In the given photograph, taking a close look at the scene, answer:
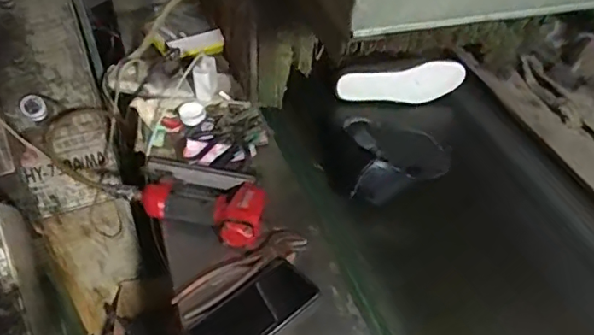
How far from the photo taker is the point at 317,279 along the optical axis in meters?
0.720

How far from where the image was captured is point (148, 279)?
1261mm

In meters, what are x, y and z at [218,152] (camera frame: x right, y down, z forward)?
(-0.134, -0.025, 0.906)

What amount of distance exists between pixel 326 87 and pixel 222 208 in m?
0.393

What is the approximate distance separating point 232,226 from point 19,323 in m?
0.328

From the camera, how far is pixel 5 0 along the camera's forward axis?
46.73 inches

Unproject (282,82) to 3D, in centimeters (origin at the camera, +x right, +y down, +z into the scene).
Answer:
(-2.6, -15.7, 98.6)

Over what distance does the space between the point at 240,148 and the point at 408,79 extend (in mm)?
388

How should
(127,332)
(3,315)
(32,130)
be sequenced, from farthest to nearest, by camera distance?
(127,332)
(32,130)
(3,315)

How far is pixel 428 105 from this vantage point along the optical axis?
3.684 feet

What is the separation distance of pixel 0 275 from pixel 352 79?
2.251ft

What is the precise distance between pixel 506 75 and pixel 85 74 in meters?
0.891

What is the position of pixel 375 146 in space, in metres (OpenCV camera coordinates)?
(0.138, -0.036, 0.931)

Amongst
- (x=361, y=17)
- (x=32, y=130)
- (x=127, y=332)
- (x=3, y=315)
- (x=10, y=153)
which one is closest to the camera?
(x=361, y=17)

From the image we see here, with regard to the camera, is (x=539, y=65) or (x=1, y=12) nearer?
(x=539, y=65)

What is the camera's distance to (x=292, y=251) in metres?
0.734

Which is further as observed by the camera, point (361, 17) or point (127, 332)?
point (127, 332)

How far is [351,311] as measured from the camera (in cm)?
67.4

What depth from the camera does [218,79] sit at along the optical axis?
100.8 centimetres

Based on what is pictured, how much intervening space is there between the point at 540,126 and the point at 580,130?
0.071m

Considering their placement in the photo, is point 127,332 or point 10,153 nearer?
point 10,153

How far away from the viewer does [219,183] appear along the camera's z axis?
82.5 centimetres

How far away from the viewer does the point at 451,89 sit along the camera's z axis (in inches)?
43.35
